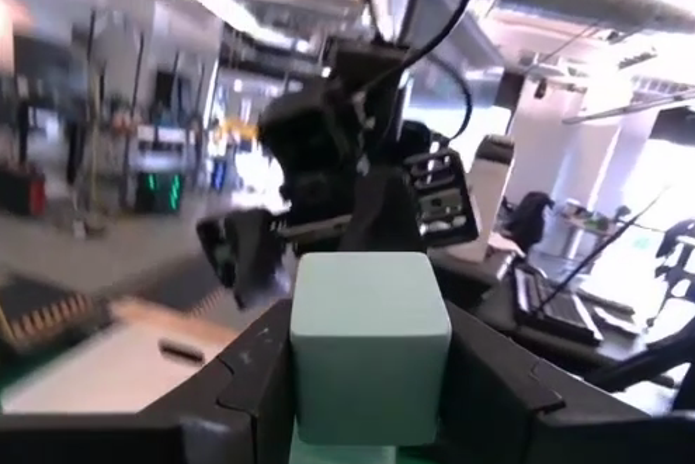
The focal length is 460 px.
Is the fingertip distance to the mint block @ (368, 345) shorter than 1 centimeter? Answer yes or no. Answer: No
